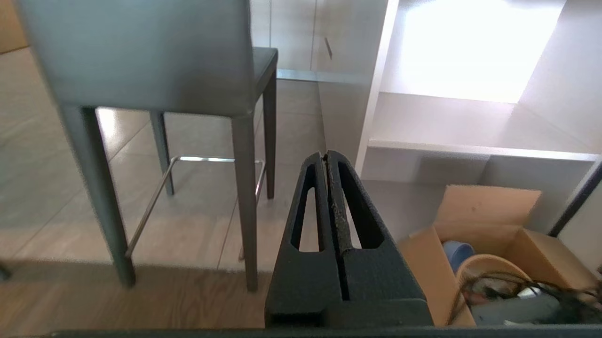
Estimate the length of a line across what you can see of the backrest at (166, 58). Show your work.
Real size ≈ 36.6 cm
Endpoints: (37, 58), (252, 58)
Size in pixels = 252 - 37 = 215 px
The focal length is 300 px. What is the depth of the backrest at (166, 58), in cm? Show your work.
Distance = focal length * real size / size in pixels = 300 * 36.6 / 215 = 51.1 cm
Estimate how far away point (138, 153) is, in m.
1.408
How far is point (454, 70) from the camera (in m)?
0.934
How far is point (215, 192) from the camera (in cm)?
121.6
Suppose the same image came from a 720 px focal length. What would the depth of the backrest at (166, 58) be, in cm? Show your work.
Distance = focal length * real size / size in pixels = 720 * 36.6 / 215 = 122.6 cm
